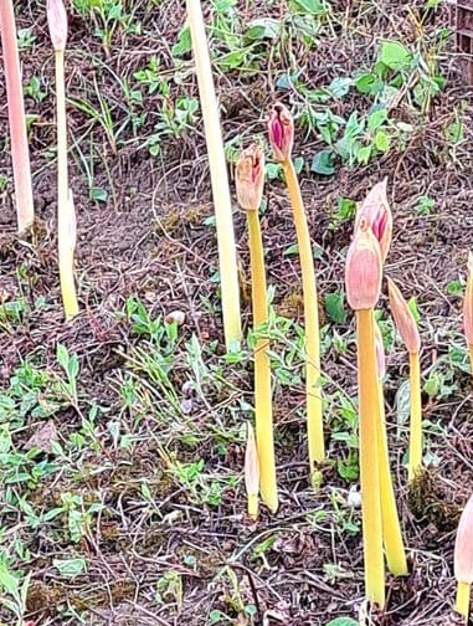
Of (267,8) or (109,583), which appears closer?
(109,583)

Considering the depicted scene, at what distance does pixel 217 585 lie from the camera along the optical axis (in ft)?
7.08

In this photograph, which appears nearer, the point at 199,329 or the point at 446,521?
the point at 446,521

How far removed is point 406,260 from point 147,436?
71 cm

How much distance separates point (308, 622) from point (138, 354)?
830mm

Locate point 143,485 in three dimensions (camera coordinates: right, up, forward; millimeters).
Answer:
(-160, -297, 2361)

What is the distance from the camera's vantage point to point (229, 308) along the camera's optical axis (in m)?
2.70

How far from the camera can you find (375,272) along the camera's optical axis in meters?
1.74

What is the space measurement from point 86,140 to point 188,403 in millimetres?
1163

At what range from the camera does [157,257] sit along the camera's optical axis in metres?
3.08

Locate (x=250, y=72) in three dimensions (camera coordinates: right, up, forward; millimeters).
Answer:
(35, 606, 3456)

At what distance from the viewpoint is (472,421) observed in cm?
240

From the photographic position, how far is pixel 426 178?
3.08 m

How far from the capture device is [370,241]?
1.73 meters

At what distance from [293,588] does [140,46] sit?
1.97 metres

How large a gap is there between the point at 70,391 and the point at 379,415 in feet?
3.10

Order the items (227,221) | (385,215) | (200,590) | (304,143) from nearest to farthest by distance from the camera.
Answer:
(385,215) → (200,590) → (227,221) → (304,143)

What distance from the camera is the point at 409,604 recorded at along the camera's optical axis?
2043 millimetres

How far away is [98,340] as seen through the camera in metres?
2.83

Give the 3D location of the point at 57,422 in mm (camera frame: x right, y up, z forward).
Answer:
(-341, -210, 2622)

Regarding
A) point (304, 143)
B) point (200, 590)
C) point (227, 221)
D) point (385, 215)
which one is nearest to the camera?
point (385, 215)

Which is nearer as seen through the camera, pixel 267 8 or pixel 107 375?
pixel 107 375

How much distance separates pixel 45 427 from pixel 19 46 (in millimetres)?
1565
